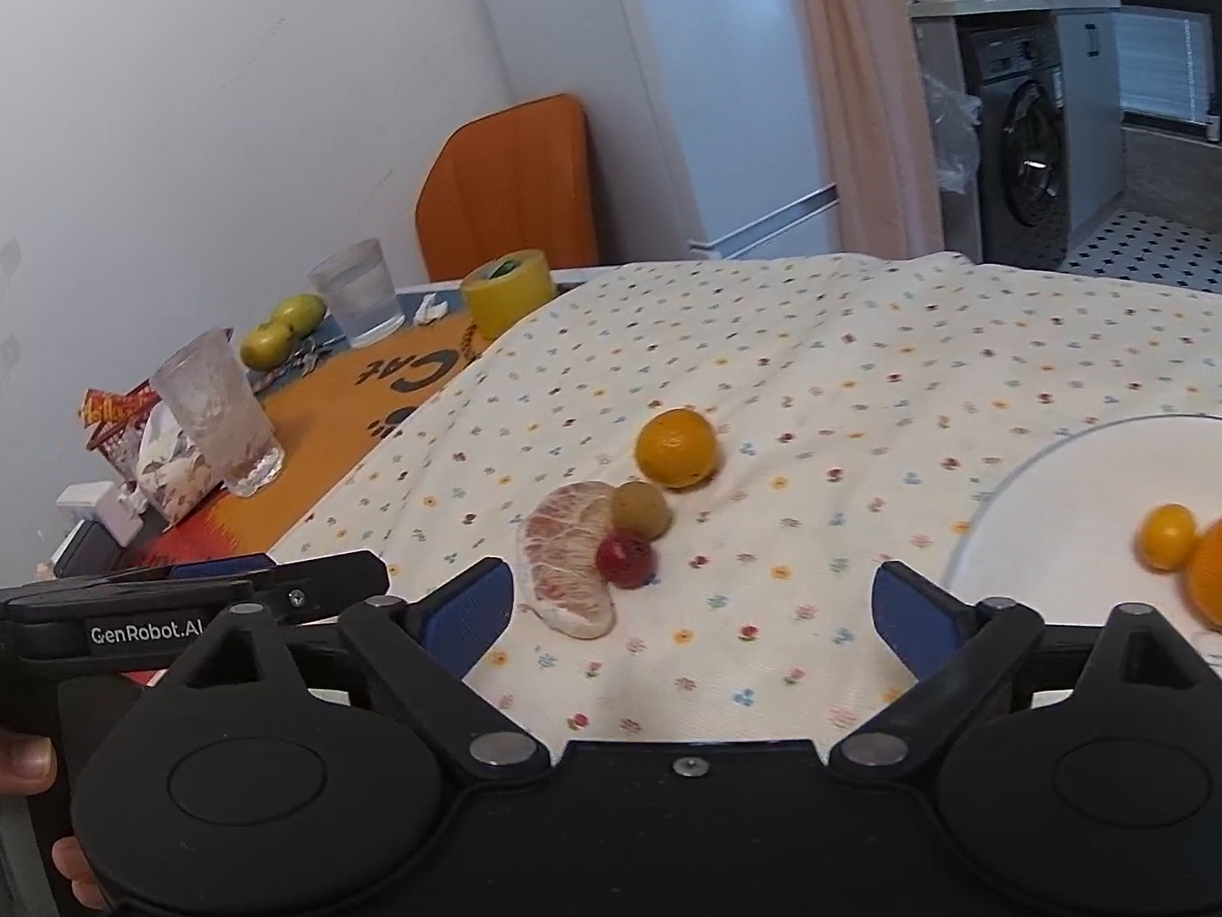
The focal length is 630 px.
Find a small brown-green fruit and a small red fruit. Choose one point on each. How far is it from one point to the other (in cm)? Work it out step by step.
Small brown-green fruit: at (642, 508), depth ~ 27.4 cm
Small red fruit: at (624, 559), depth ~ 25.3 cm
Difference in the image plane ~ 1.9 cm
Depth difference = 27.4 - 25.3 = 2.1 cm
Distance = sqrt(difference in the image plane**2 + depth difference**2) = sqrt(1.9**2 + 2.1**2) = 2.8 cm
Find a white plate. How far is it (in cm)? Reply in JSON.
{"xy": [1053, 499], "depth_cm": 20.1}
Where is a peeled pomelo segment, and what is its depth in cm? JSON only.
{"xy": [566, 556], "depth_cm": 26.5}
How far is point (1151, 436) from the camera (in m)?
0.201
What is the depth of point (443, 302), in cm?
64.1
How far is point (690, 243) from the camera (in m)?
1.010
